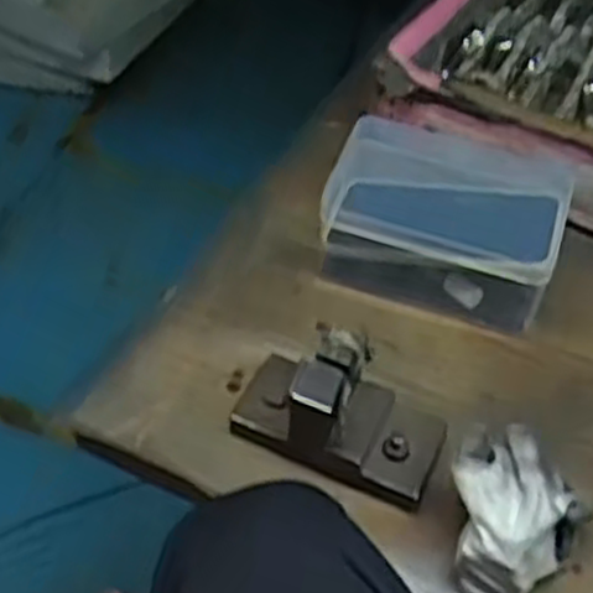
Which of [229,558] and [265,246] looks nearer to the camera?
[229,558]

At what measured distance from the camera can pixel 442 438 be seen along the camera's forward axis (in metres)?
0.626

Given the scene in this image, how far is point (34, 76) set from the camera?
87.96 inches

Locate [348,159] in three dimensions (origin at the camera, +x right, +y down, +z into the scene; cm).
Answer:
(4.2, -11.2, 77.0)

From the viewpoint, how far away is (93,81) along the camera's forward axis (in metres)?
2.198

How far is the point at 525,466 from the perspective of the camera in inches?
22.06

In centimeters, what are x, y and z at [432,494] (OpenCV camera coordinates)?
(8.6, 12.4, 60.7)

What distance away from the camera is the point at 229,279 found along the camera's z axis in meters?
0.741

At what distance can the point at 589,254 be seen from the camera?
79.7 centimetres

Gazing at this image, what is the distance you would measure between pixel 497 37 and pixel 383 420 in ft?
1.505

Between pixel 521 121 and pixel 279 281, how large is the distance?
0.241 meters

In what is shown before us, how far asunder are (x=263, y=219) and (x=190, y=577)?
35.4 centimetres

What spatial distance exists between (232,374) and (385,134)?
0.241m

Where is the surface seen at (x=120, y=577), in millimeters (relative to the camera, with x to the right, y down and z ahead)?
(-288, 459, 1607)

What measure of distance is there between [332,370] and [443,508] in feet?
0.368

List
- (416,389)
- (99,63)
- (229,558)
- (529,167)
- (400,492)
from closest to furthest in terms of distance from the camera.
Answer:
1. (229,558)
2. (400,492)
3. (416,389)
4. (529,167)
5. (99,63)

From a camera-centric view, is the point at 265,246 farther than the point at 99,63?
No

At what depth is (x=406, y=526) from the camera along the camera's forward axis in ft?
1.982

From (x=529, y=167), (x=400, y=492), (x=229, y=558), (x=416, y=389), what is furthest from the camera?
(x=529, y=167)

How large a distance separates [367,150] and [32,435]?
98.7 centimetres

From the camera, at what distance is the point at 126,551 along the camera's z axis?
1602mm

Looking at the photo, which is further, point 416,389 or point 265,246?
point 265,246

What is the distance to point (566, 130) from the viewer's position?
774 mm
